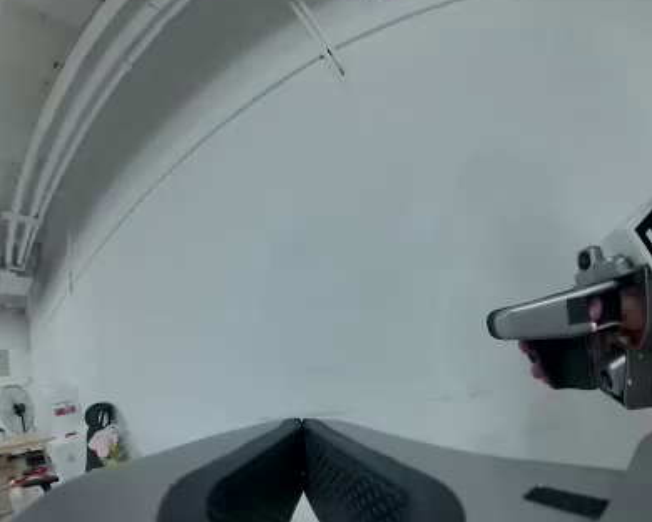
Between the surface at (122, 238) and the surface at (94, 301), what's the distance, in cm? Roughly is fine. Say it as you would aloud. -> Fifty-five centimetres.
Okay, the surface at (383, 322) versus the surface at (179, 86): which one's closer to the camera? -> The surface at (383, 322).
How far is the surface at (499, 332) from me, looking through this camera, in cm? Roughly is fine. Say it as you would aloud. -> Seventeen centimetres.
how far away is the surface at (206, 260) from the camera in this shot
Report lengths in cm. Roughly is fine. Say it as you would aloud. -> Eighty-three centimetres.
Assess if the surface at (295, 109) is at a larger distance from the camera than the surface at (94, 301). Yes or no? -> No.
